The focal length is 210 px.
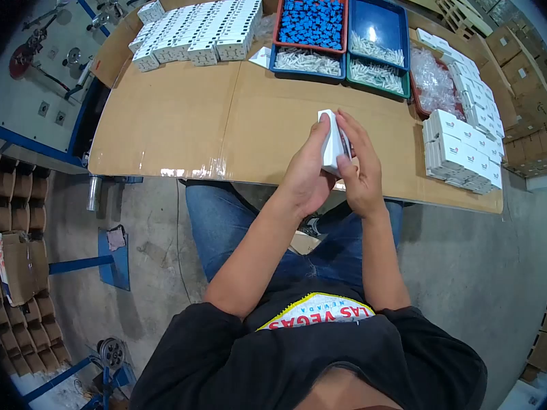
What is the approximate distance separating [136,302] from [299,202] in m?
1.630

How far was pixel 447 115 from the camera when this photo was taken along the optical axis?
1.363ft

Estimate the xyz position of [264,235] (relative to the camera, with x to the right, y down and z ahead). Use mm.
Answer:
(-12, 43, 296)

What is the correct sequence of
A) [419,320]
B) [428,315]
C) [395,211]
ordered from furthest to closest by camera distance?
[428,315]
[395,211]
[419,320]

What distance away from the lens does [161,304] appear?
4.010 feet

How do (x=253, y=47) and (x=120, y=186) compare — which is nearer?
(x=253, y=47)

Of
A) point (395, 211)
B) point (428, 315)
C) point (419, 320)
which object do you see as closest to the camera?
point (419, 320)

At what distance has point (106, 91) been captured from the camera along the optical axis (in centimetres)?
57.1

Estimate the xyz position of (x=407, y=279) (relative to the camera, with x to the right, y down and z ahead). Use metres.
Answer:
(0.920, 0.514, 1.172)

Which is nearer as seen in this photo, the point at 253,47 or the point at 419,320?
the point at 419,320

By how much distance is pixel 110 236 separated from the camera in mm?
1251

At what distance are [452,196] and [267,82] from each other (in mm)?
718

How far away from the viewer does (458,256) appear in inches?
43.82

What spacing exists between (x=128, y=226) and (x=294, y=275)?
53.97 inches

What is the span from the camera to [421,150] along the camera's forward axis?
1.758 feet

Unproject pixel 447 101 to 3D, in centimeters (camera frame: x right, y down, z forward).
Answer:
(63.8, -39.3, 50.7)

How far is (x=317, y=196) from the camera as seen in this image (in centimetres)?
29.1

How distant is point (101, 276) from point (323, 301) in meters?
1.829

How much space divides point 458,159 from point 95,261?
7.410ft

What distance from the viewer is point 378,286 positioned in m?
0.336

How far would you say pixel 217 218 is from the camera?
1.739 ft

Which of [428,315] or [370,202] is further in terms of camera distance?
[428,315]

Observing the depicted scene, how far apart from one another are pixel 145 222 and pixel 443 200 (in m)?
1.628
